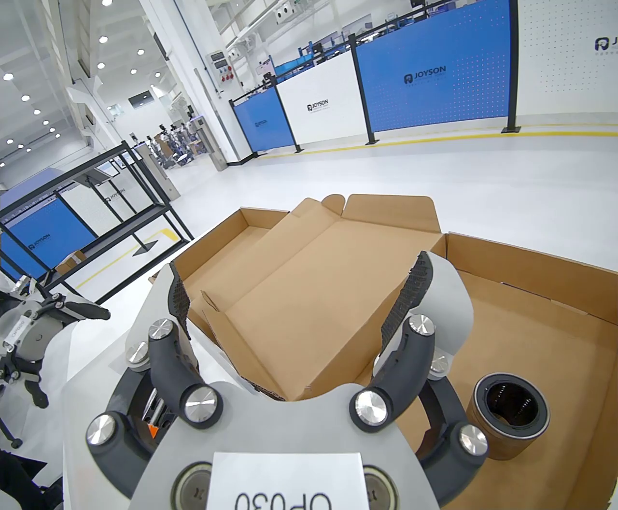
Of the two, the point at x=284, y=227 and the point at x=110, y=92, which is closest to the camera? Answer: point at x=284, y=227
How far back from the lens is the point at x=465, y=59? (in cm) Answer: 179.8
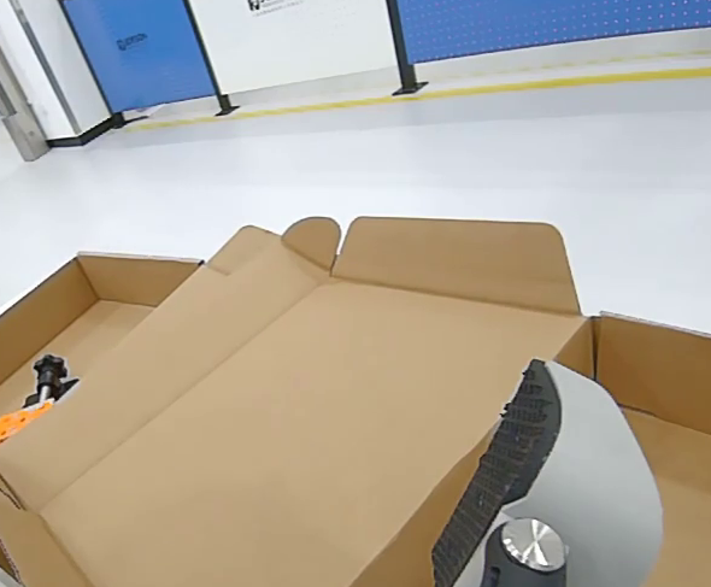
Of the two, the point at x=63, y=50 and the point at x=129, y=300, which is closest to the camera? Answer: point at x=129, y=300
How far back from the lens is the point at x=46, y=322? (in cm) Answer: 61.5
